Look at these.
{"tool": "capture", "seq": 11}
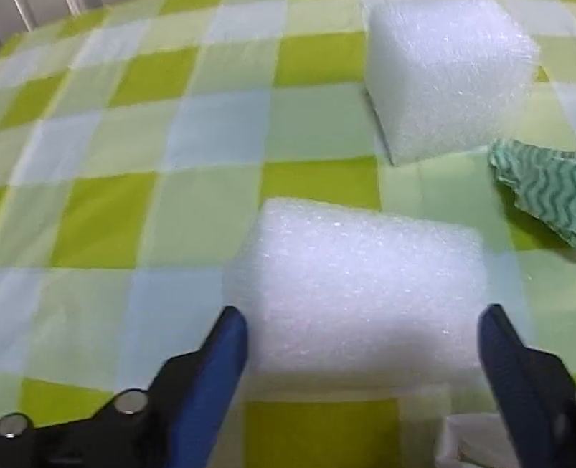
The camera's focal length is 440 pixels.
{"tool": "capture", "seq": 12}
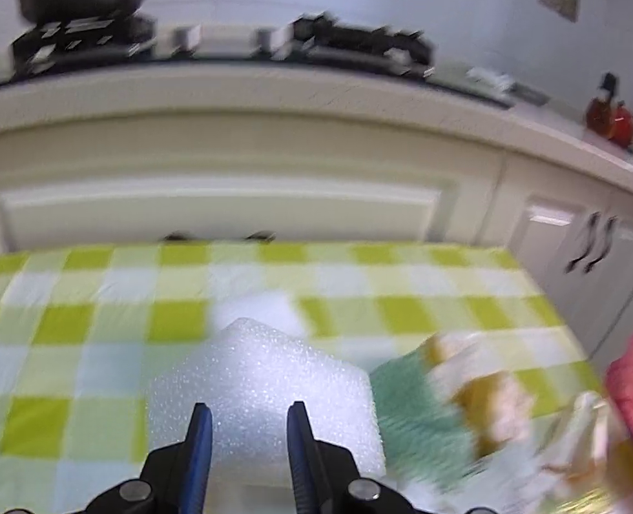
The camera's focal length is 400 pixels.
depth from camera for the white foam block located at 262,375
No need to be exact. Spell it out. fifteen centimetres
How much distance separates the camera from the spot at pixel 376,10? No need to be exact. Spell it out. eighty-five centimetres
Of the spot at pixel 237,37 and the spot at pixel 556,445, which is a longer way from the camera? the spot at pixel 237,37
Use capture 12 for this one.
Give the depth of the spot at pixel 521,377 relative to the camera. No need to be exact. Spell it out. thirty-five centimetres
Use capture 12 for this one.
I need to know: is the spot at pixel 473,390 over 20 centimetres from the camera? yes
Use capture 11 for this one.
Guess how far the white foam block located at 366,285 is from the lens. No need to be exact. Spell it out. twelve centimetres
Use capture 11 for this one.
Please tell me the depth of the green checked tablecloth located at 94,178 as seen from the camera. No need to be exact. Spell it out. twenty-three centimetres
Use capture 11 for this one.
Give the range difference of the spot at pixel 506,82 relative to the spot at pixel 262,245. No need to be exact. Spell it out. five centimetres
